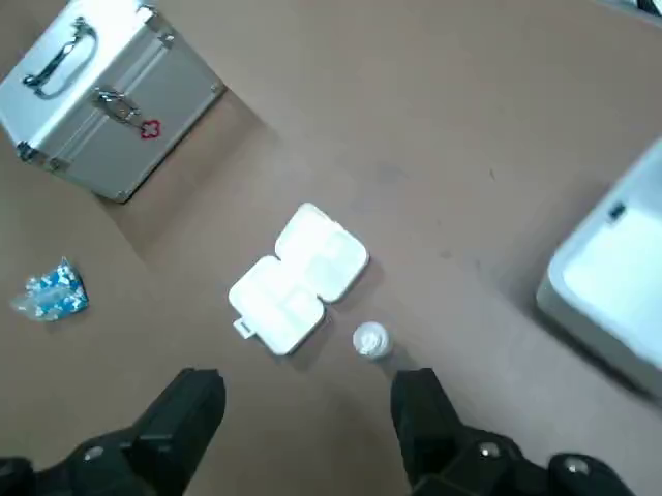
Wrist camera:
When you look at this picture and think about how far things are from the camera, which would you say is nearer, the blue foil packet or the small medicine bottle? Going with the small medicine bottle.
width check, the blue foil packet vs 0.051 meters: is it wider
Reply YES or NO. YES
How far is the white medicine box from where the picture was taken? Approximately 0.468 meters.
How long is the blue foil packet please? I'd put the blue foil packet at 0.099 meters.
